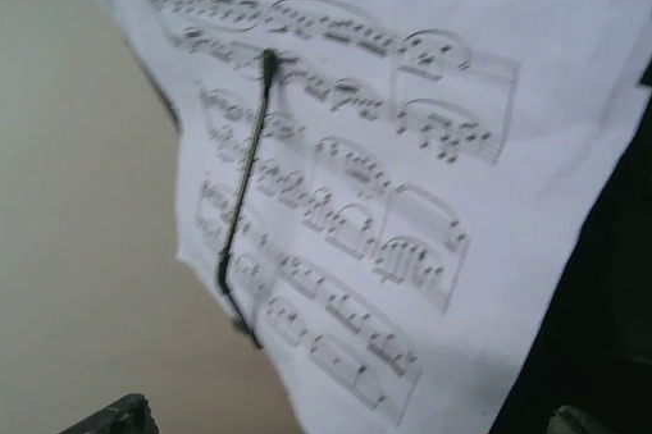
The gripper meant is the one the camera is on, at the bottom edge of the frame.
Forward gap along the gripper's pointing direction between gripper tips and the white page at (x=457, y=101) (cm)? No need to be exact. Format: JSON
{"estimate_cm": 6}

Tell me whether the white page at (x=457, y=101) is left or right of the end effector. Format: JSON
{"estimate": "right"}

